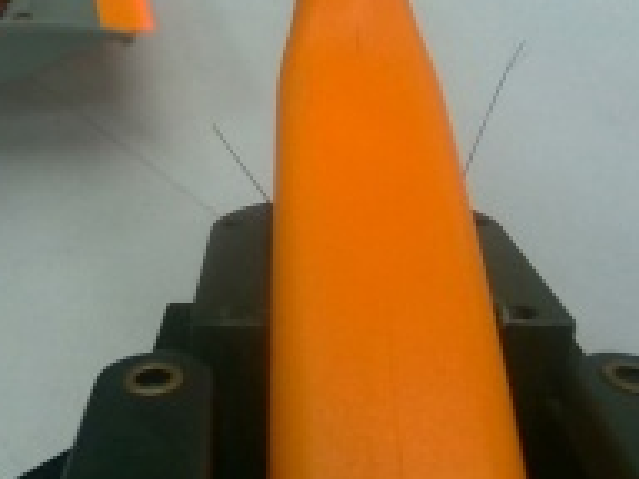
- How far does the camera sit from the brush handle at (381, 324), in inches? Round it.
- About 3 inches
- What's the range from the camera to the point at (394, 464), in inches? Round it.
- About 3 inches
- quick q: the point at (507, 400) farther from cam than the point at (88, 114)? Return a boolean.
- False
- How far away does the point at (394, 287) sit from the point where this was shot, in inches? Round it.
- About 3 inches
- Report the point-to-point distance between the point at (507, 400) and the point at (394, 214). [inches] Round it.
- About 1 inch
